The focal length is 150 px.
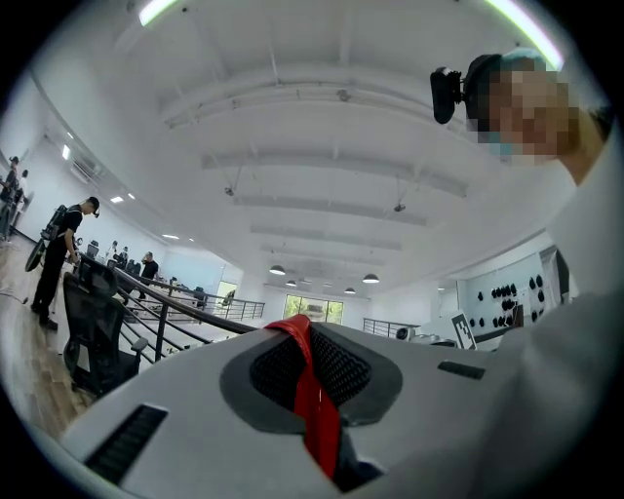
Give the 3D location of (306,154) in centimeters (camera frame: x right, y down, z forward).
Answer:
(-9.0, -178.7, 249.5)

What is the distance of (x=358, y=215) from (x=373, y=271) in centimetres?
440.6

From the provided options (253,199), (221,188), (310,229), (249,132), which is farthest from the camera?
(310,229)

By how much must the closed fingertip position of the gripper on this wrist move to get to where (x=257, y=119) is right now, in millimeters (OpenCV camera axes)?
(-873, -2157, 1736)

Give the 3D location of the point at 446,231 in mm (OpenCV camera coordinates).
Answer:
(3855, -507, 3341)

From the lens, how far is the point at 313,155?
8.200 feet

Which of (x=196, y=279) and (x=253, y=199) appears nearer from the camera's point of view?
(x=253, y=199)

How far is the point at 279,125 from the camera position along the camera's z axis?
1952 millimetres

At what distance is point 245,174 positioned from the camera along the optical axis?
310.1cm

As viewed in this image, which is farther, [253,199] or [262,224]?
[262,224]

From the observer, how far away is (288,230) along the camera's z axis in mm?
5458

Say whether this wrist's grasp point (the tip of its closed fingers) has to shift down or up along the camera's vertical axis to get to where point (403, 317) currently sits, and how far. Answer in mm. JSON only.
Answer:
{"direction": "down", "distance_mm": 2555}

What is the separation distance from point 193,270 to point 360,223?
743.9 centimetres

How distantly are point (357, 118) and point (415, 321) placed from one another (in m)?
5.671

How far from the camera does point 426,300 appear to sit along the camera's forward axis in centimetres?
379.6

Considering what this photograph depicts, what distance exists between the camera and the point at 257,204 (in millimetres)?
3993

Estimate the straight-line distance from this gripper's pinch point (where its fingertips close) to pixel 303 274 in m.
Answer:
8.354

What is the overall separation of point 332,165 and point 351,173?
524 mm

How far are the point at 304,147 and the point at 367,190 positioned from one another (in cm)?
169.2

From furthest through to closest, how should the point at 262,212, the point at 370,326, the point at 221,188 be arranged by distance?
the point at 370,326 > the point at 262,212 > the point at 221,188

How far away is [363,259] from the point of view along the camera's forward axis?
6444 millimetres

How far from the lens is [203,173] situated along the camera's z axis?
2.898 metres

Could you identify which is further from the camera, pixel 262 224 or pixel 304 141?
pixel 262 224

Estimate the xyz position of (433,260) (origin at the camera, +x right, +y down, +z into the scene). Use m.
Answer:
(3.777, 0.360, 3.798)

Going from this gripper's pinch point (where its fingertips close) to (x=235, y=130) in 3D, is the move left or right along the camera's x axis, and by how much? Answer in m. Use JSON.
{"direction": "left", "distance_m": 1.348}

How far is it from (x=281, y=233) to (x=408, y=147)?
4.598 m

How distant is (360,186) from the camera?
3.096m
